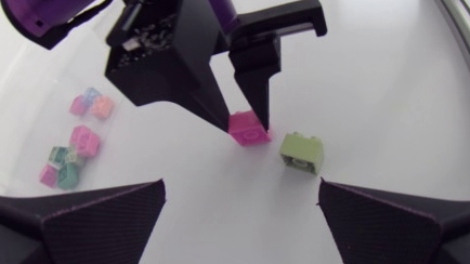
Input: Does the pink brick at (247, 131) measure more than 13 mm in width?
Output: yes
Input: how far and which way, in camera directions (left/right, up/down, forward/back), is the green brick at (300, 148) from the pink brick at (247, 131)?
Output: right by 41 mm; down by 13 mm; back by 32 mm
